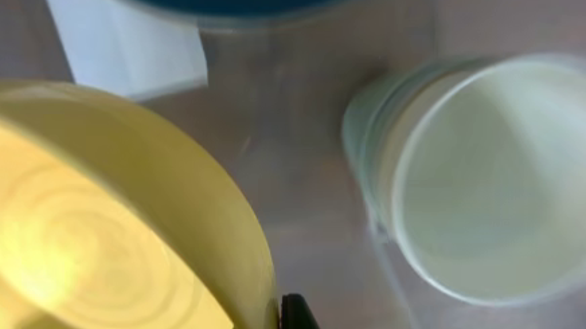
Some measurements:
Checking the yellow bowl located at (53, 243) against the spot at (352, 18), the one with less depth is the yellow bowl located at (53, 243).
From the viewpoint of this photo, the white label located at (125, 43) is 232 millimetres away.
The camera is separated from the spot at (348, 258) by 277 millimetres.
Of the two, the spot at (366, 310) and the spot at (540, 275), the one nearest the camera is the spot at (540, 275).
The depth of the spot at (206, 121) is 246 millimetres.
Of the spot at (477, 265) and the spot at (415, 16), the shallower in depth is the spot at (477, 265).
